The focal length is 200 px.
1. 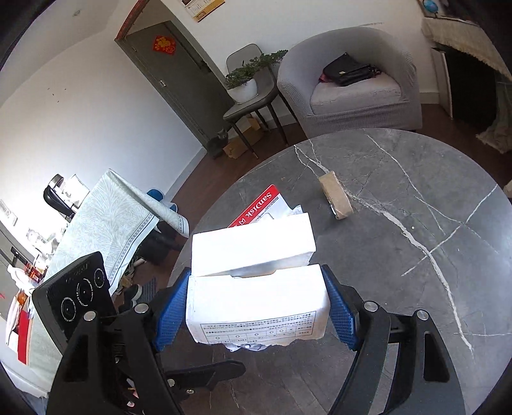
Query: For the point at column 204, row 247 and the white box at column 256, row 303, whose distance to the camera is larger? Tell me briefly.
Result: The point at column 204, row 247.
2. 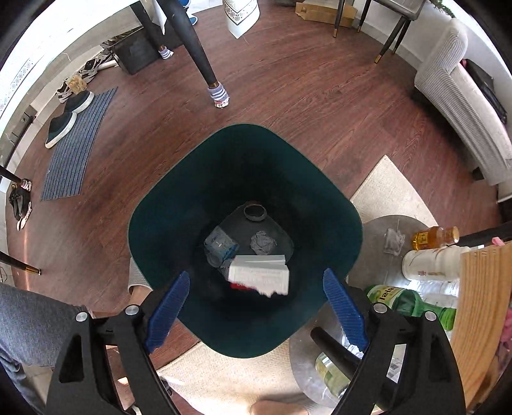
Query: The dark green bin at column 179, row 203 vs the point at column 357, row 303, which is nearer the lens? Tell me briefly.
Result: That would be the point at column 357, row 303.
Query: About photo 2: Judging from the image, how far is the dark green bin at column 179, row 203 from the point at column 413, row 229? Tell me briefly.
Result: About 48.2 cm.
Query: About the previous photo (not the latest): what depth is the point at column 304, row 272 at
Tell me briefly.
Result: Estimated at 10.1 cm.
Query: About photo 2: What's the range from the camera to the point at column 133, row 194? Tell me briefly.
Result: Depth: 50.4 cm.
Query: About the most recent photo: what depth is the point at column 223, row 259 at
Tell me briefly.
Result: Somewhere near 43.9 cm.
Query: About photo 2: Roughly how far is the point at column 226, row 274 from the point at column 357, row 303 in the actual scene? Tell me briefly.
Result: ~38.4 cm
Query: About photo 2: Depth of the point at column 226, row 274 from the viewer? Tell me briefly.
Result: About 42.7 cm from the camera.
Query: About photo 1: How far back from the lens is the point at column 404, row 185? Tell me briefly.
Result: Close to 17.3 cm.
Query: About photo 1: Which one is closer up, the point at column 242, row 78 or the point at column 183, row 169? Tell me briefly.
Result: Closer: the point at column 242, row 78
